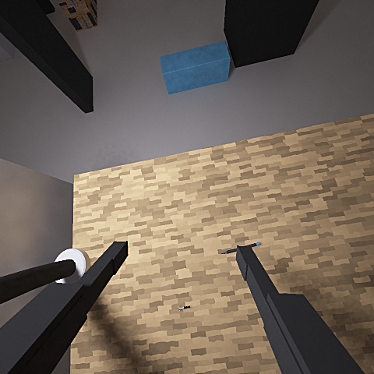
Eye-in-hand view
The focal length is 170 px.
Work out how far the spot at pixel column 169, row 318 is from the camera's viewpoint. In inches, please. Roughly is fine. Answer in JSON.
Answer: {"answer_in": 16}
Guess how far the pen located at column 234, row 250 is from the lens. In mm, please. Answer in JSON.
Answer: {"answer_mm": 408}
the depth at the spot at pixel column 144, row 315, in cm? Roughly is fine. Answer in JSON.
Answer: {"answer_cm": 40}
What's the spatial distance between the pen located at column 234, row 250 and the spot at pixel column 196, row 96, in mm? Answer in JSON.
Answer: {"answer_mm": 1400}
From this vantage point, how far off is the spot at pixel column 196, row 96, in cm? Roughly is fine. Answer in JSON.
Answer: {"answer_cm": 146}
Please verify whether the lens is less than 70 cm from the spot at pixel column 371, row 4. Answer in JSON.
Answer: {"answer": false}
